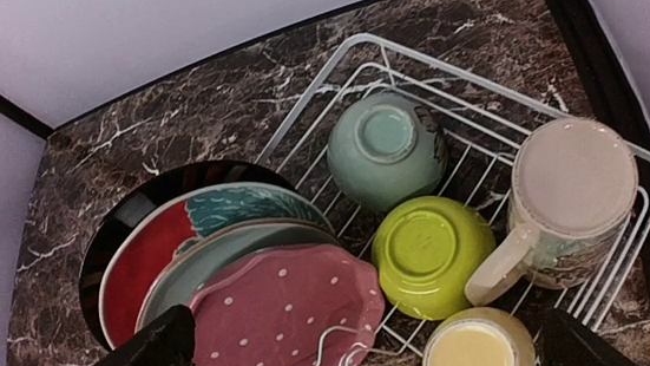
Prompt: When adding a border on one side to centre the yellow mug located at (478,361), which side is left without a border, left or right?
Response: Left.

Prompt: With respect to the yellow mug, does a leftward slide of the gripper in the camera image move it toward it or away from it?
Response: Away from it.

